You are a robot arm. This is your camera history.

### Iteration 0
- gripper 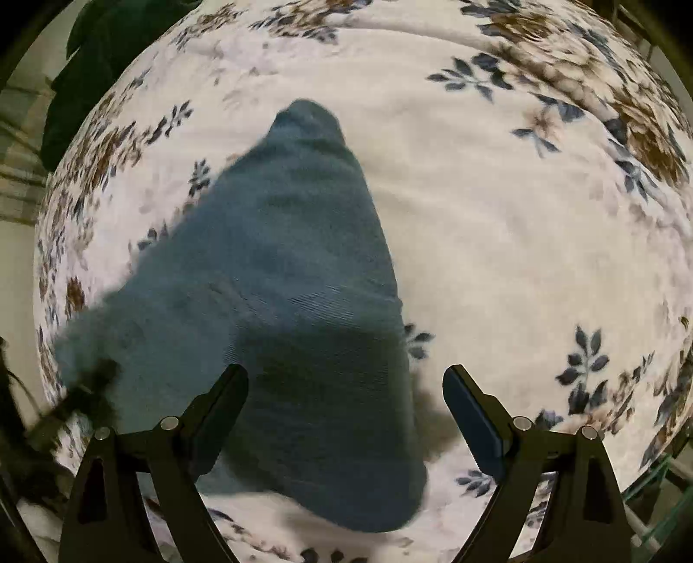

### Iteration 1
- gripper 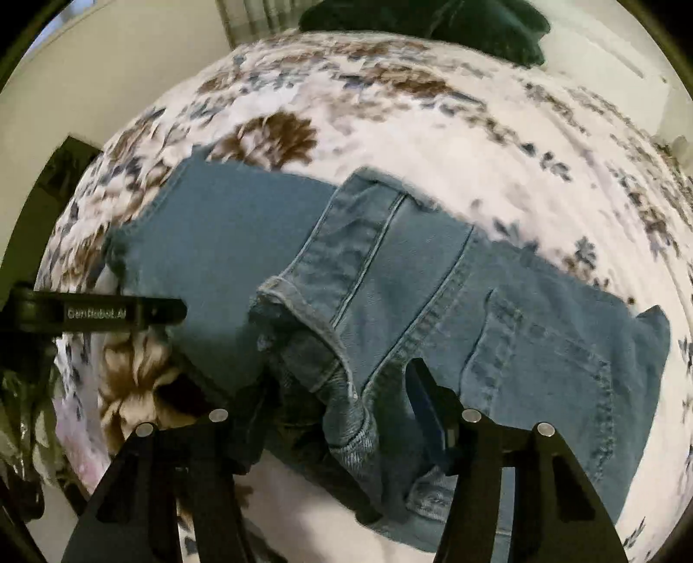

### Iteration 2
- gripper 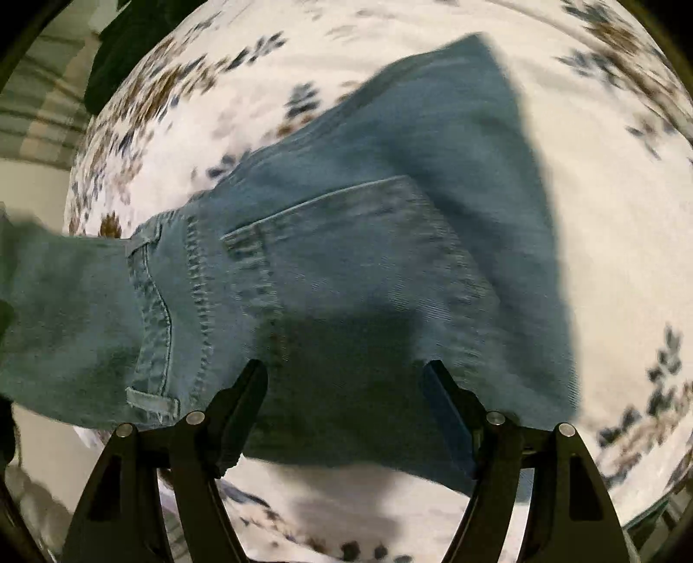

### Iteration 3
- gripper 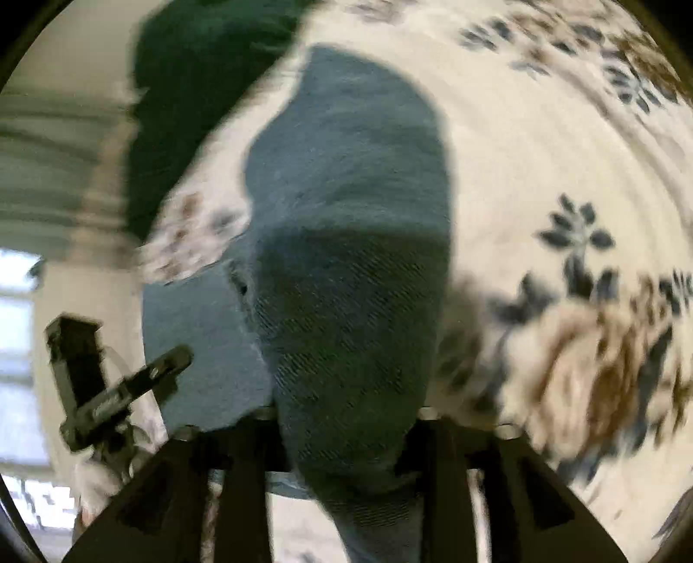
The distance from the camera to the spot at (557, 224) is 13 centimeters.
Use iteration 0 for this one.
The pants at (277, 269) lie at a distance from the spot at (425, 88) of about 18 centimeters.
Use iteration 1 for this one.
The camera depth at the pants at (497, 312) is 12 centimeters.
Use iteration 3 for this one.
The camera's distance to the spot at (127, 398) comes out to 18 centimeters.
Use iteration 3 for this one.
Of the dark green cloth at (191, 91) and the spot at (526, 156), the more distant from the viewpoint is the dark green cloth at (191, 91).
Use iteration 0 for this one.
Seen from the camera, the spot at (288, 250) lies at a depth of 15 centimeters.
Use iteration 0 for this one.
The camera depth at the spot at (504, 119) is 14 centimeters.
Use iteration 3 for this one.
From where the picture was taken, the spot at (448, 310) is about 17 centimeters away.
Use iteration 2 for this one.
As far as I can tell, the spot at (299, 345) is 15 centimeters from the camera.
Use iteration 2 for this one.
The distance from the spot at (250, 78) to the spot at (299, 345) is 24 centimeters.
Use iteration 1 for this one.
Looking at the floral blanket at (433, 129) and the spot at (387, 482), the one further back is the floral blanket at (433, 129).
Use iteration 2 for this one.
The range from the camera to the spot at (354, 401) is 13 centimeters.
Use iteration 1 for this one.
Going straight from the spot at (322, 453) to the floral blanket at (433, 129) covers 24 centimeters.
